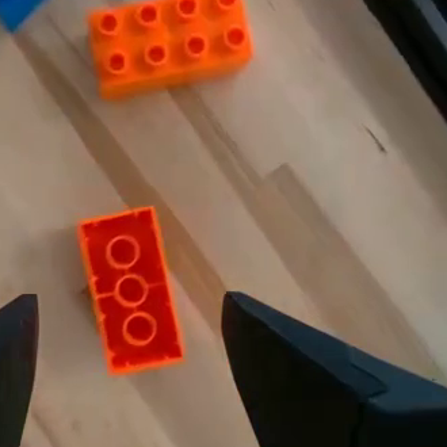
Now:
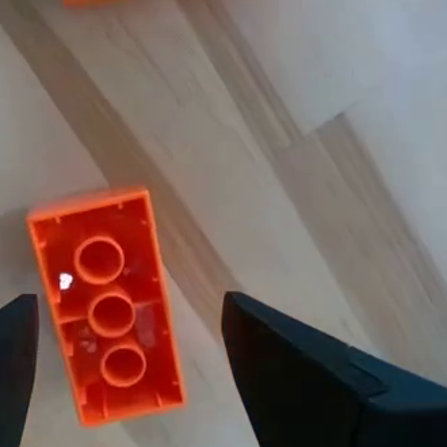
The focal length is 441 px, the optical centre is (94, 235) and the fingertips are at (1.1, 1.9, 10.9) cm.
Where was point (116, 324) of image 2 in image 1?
[134, 297]
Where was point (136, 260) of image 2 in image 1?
[146, 253]
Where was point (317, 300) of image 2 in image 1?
[283, 295]
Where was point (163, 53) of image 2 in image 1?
[164, 129]
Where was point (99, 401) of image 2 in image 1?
[123, 355]
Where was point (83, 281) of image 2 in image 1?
[111, 266]
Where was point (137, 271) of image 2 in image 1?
[147, 261]
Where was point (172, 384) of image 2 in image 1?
[174, 343]
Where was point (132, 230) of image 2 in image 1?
[144, 232]
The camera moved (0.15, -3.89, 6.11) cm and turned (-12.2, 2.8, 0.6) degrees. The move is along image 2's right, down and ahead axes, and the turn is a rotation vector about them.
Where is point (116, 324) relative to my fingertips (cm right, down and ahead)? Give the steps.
Same point in image 1: (134, 297)
Lens distortion: small
With the camera's turn undone = (134, 297) rotated by (12.2, -2.8, -0.6) degrees = (112, 202)
Parallax in y = 202 − 324 = -122 px
Pixels from centre = 202 − 235 = -33 px
Depth = (focal length × move down − pixels from centre × move ahead) ÷ parallax = (441 × (-3.89) − (-33) × 6.11) ÷ (-122) = (-1715.49 − (-201.63)) ÷ (-122) = -1513.86 ÷ (-122) = 12.4 cm
Right of the camera = (x − centre x) × depth ÷ focal length = (116 − 94) × 12.4 ÷ 441 = 0.6 cm
Down from the camera = (y − centre y) × depth ÷ focal length = (324 − 235) × 12.4 ÷ 441 = 2.5 cm
From the fingertips = (right, down, depth) − fingertips = (0.6, 2.5, 12.4) − (1.1, 1.9, 10.9) = (-0.5, 0.6, 1.5) cm
Between the fingers? maybe
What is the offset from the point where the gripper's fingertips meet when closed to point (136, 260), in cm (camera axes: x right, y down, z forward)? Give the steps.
Same point in image 1: (146, 253)
Lens distortion: small
With the camera's turn undone = (146, 253) rotated by (12.2, -2.8, -0.6) degrees = (124, 158)
Parallax in y = 158 − 260 = -102 px
Pixels from centre = 158 − 235 = -77 px
Depth = (focal length × move down − pixels from centre × move ahead) ÷ parallax = (441 × (-3.89) − (-77) × 6.11) ÷ (-102) = (-1715.49 − (-470.47)) ÷ (-102) = -1245.02 ÷ (-102) = 12.2 cm
Right of the camera = (x − centre x) × depth ÷ focal length = (136 − 94) × 12.2 ÷ 441 = 1.2 cm
Down from the camera = (y − centre y) × depth ÷ focal length = (260 − 235) × 12.2 ÷ 441 = 0.7 cm
From the fingertips = (right, down, depth) − fingertips = (1.2, 0.7, 12.2) − (1.1, 1.9, 10.9) = (0.1, -1.2, 1.3) cm
Between the fingers? no
